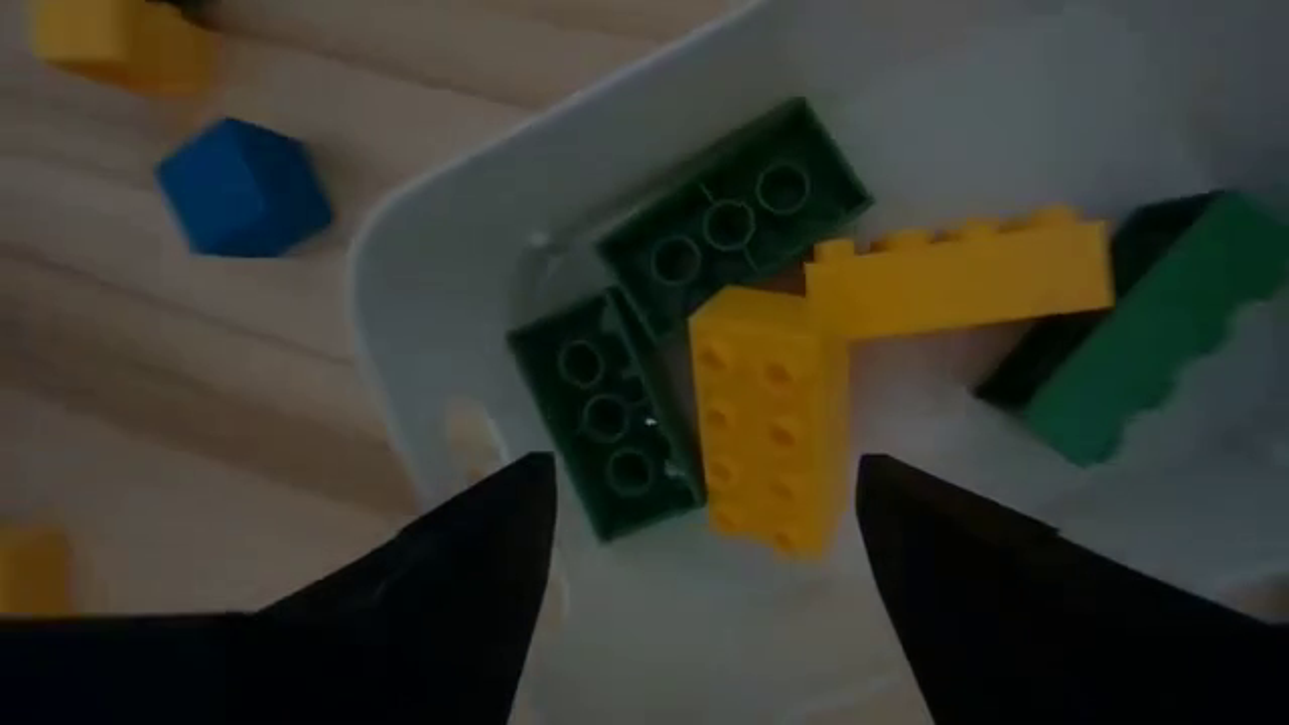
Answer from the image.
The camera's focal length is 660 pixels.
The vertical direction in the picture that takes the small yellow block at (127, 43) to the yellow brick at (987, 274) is down.
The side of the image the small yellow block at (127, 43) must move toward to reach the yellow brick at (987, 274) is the right.
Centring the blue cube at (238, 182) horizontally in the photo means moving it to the right.
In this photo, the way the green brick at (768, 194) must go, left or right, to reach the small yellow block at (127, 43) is left.
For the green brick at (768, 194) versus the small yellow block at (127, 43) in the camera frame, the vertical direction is down.
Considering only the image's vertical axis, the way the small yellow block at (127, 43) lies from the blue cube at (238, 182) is up.
